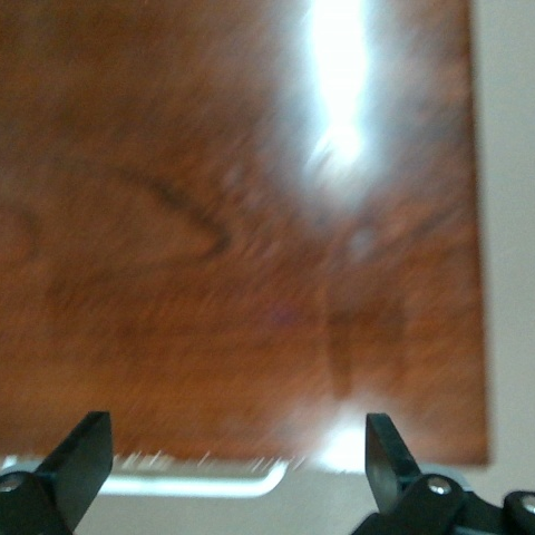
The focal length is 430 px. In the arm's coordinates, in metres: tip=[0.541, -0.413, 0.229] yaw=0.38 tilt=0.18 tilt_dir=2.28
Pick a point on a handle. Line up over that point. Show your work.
Handle: pixel (185, 484)
Where the gripper would land: (244, 420)
Error right in the image ≈ -0.045 m
Error up in the image ≈ -0.057 m
Image right, in the arm's axes = (cos(yaw), sin(yaw)) = (cos(0.38), sin(0.38)) = (0.929, 0.371)
Image up, in the arm's axes = (-sin(yaw), cos(yaw)) = (-0.371, 0.929)
Move = error right · image right + error up · image up = -0.045 · (0.929, 0.371) + (-0.057) · (-0.371, 0.929) = (-0.021, -0.070) m
Target = tip + move = (0.541, -0.413) + (-0.021, -0.070) = (0.520, -0.483) m
Length of the move = √((-0.021)² + (-0.070)²) = 0.073 m
Lined up already (within 0.02 m)? 0.073 ≥ 0.02, so no
